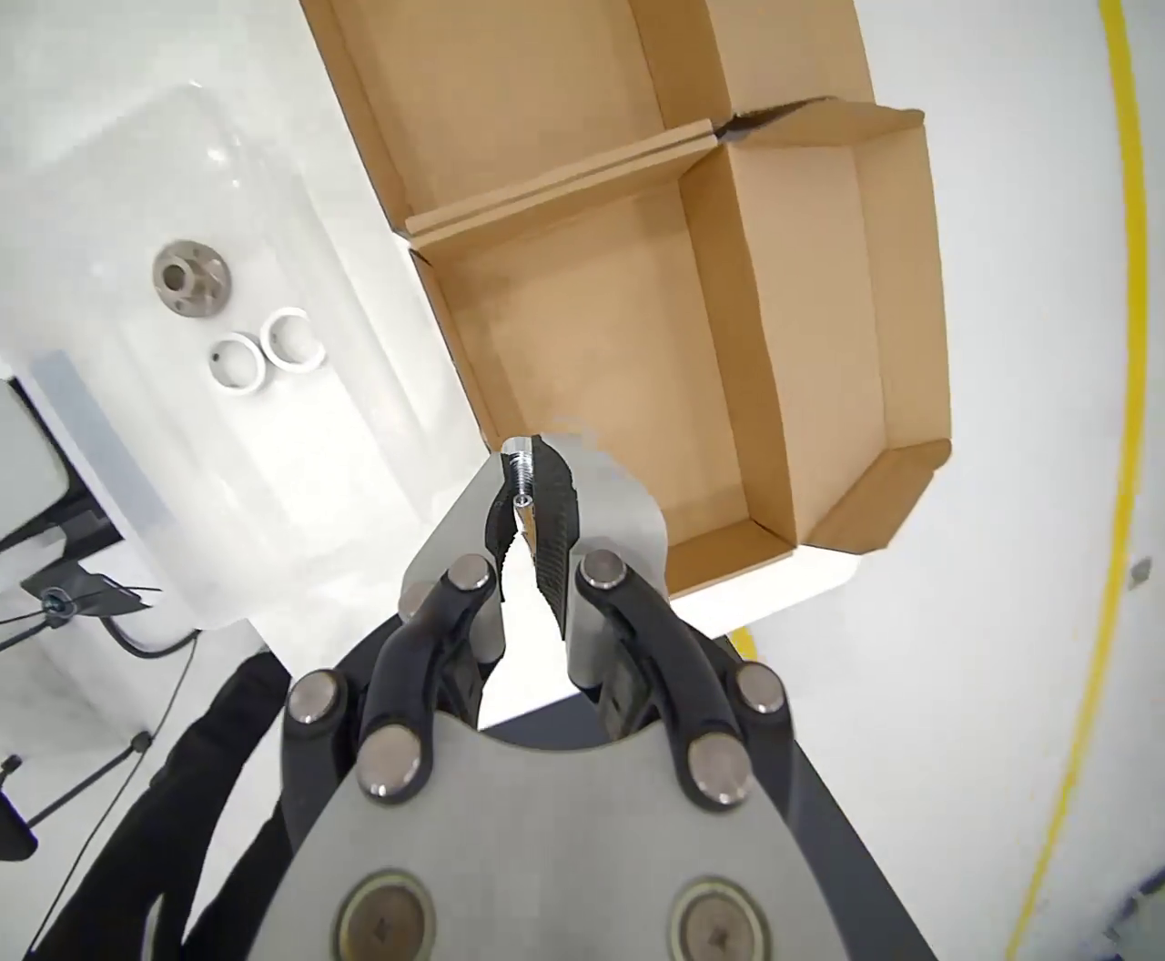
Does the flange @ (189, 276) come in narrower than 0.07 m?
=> Yes.
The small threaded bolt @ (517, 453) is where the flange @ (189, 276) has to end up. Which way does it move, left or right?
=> Right.
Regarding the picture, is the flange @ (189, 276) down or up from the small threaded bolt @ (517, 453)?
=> Up.
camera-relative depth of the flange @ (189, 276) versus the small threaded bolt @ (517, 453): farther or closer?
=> Farther.
